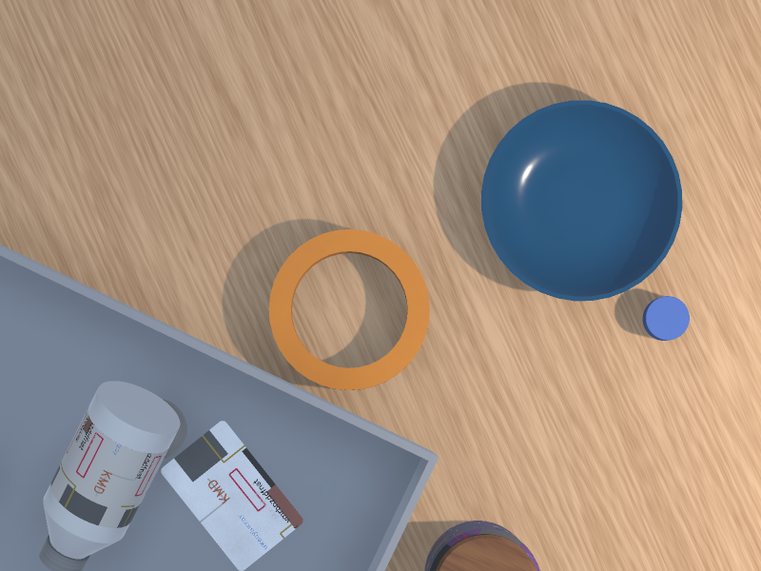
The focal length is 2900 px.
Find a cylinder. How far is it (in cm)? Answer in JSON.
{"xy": [666, 318], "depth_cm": 188.7}
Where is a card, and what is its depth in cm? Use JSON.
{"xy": [231, 496], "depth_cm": 190.1}
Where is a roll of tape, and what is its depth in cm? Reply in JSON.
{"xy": [327, 249], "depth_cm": 188.8}
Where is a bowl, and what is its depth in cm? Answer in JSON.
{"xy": [581, 200], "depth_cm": 190.9}
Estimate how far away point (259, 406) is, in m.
1.90
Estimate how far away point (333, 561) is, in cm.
190.0
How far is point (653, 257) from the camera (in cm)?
188.7
